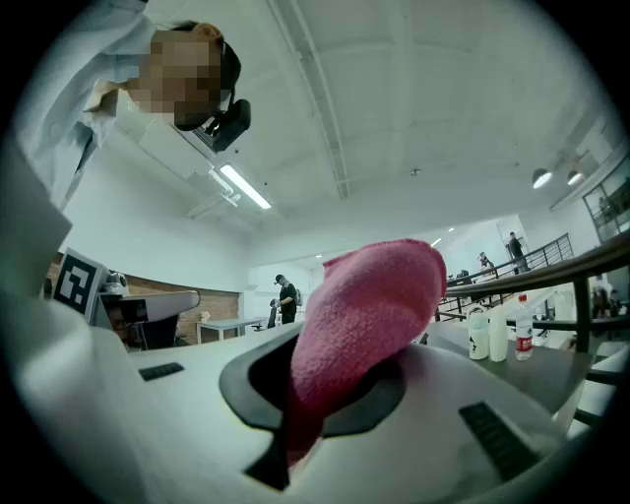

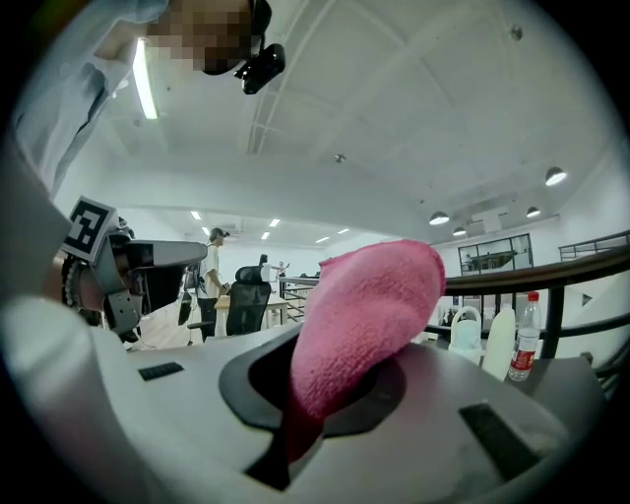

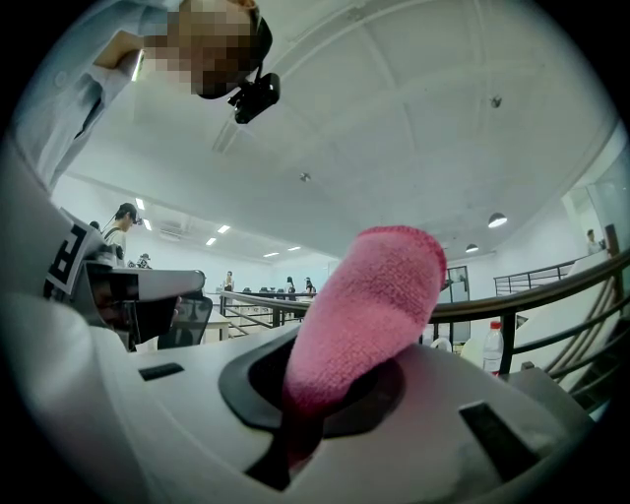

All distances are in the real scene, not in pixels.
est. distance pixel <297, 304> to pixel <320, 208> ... 326 cm.
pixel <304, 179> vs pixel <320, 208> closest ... Pixel <304, 179>.
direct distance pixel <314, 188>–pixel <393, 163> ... 185 cm.
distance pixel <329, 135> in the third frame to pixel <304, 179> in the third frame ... 90 cm.
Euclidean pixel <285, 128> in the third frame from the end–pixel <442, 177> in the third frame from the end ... 350 cm.
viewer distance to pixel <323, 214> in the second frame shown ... 314 cm.
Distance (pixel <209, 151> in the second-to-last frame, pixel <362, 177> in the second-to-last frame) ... 347 cm.
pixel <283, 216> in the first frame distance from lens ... 357 cm.
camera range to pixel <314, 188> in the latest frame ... 347 cm.
